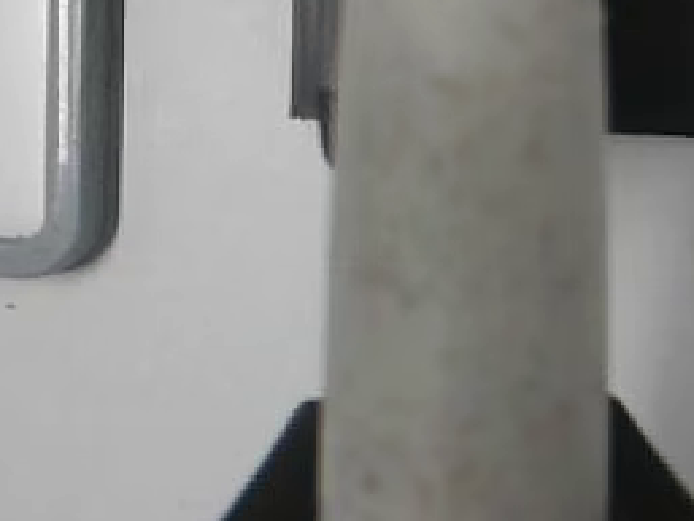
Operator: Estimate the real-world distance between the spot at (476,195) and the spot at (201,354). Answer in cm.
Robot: 19.1
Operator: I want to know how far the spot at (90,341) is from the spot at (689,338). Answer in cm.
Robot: 11.4
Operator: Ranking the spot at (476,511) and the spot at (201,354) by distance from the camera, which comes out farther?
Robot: spot at (201,354)
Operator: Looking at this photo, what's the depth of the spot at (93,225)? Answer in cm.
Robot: 25.4
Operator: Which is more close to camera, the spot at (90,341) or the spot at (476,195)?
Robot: spot at (476,195)
